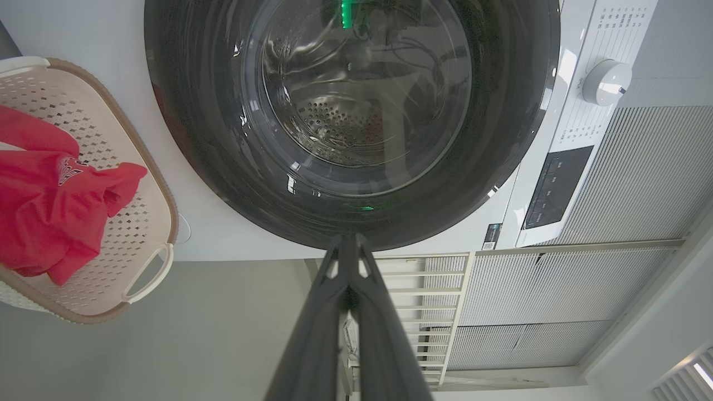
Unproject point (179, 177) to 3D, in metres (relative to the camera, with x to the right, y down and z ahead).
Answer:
(-0.275, -0.056, 0.410)

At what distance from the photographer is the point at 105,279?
0.398m

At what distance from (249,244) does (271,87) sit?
25.6 centimetres

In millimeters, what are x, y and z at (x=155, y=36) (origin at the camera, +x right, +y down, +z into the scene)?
(-236, -208, 301)

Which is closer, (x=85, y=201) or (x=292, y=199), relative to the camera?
(x=85, y=201)

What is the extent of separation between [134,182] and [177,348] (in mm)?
528

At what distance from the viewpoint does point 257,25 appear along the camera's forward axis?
0.312m

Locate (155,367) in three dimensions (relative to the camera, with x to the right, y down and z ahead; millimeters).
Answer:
(-460, 349, 591)

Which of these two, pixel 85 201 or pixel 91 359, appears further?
pixel 91 359

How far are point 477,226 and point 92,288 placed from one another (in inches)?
24.90

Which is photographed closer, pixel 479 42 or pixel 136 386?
pixel 479 42

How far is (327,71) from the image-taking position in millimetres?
343

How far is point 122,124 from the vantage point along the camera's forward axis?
344mm

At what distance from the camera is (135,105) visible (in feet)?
1.192

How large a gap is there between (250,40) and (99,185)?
9.56 inches

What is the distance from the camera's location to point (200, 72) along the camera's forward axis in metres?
0.319

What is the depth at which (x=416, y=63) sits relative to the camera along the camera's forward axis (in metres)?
0.330

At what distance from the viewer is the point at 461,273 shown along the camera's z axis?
2.039 metres

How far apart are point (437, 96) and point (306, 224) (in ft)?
0.910

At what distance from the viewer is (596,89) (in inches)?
12.68

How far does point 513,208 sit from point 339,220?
30.7 centimetres
